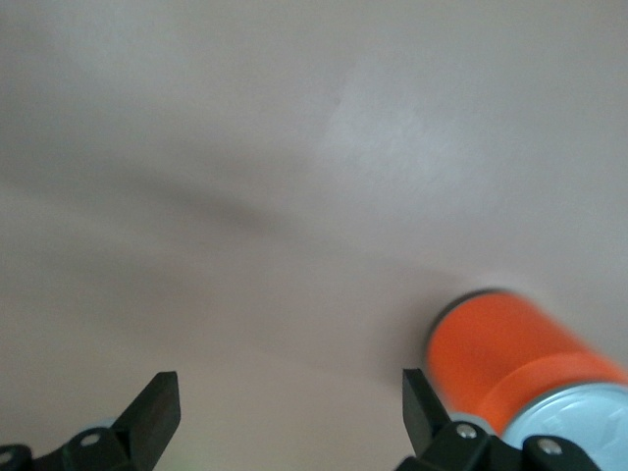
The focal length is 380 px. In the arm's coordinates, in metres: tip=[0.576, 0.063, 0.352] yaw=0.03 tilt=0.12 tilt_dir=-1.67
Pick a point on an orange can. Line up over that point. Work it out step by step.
Orange can: pixel (510, 358)
Where the gripper would land: (309, 221)
Gap right in the image ≈ 0.210 m
Gap up in the image ≈ -0.120 m
Image right, in the arm's axes = (cos(yaw), sin(yaw)) = (cos(0.03), sin(0.03)) = (1.000, 0.030)
Image up, in the arm's axes = (-sin(yaw), cos(yaw)) = (-0.030, 1.000)
Move = gap right * image right + gap up * image up = 0.210 * (1.000, 0.030) + (-0.120) * (-0.030, 1.000) = (0.214, -0.114) m
Goal = tip + move = (0.576, 0.063) + (0.214, -0.114) = (0.790, -0.051) m
Length of the move = sqrt(0.214^2 + (-0.114)^2) = 0.242 m
Lined up already (within 0.02 m)? 0.242 >= 0.02, so no
